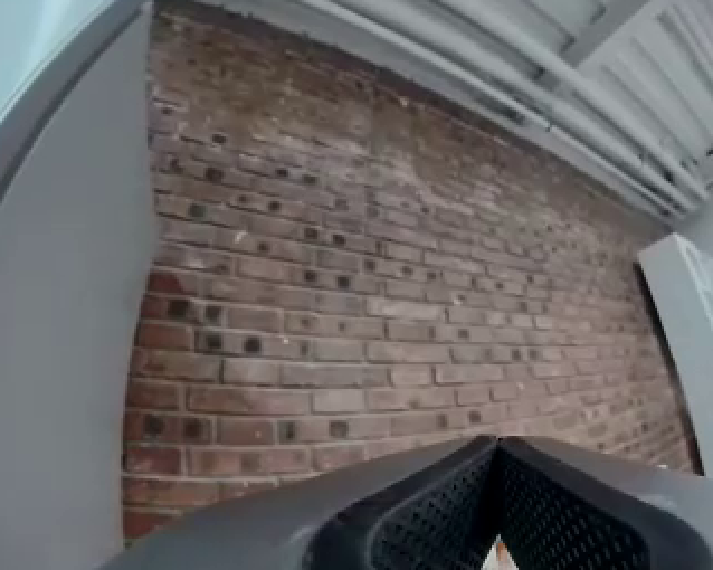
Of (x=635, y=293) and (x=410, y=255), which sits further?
(x=635, y=293)

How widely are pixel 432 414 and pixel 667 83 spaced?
246.6 cm

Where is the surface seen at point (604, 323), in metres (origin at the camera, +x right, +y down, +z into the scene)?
(1.061, 0.184, 1.208)

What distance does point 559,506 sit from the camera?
0.209 feet

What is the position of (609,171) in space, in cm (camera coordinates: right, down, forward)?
(156.6, -76.0, 169.0)

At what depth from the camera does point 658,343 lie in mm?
1312

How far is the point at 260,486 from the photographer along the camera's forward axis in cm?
65.5

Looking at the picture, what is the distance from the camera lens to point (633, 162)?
5.099ft

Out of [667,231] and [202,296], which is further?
[667,231]

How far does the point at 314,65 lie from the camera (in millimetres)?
1210

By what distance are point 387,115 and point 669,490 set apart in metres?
1.384

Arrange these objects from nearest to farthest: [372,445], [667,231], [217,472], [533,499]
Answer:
[533,499] < [217,472] < [372,445] < [667,231]

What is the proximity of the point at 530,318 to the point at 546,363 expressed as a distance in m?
0.168

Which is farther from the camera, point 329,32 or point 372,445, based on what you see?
point 329,32

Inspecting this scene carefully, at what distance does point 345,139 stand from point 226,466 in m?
0.959

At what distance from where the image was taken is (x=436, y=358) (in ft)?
2.926

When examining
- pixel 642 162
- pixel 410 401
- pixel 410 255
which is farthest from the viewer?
pixel 642 162

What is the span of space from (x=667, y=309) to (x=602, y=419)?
2.818 feet

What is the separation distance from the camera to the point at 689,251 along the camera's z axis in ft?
4.120

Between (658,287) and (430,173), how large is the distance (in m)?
1.406

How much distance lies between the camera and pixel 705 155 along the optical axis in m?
1.751

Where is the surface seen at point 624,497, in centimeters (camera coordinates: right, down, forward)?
(5.3, 4.9, 5.1)

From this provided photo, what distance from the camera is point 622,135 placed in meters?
1.529
